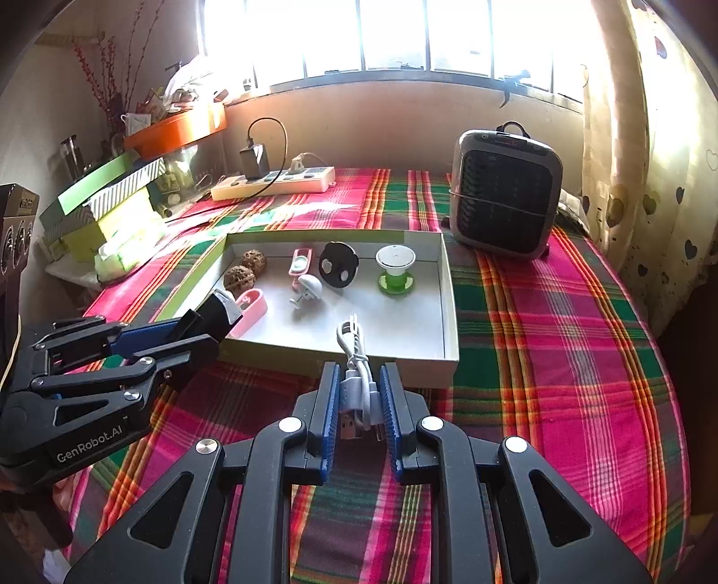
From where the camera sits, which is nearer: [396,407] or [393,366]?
[396,407]

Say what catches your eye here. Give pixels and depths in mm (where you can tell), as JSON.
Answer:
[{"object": "grey heater", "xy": [505, 202], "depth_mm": 232}, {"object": "orange tray", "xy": [175, 130], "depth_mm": 413}, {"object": "bundled white USB cable", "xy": [357, 373]}]

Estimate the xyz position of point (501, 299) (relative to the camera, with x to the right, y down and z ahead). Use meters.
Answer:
(0.133, -0.002, 0.230)

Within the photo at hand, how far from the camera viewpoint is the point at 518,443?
0.063 metres

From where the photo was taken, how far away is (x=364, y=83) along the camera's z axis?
0.453 meters

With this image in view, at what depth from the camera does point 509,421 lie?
0.495ft

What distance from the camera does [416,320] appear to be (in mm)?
221

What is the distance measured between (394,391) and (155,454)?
0.189 metres

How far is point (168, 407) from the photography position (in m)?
0.172

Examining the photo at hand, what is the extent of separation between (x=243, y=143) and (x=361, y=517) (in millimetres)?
771

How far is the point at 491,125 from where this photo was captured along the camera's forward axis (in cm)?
43.9

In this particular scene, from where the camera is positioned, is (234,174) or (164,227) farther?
(234,174)

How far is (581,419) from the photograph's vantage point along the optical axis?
0.138 metres

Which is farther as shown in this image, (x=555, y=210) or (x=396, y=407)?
(x=555, y=210)

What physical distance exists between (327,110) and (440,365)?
598mm

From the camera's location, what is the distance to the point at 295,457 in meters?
0.069

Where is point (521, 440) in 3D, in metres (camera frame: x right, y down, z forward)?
(0.049, 0.041, 0.064)

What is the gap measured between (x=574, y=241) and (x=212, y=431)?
1.560 feet
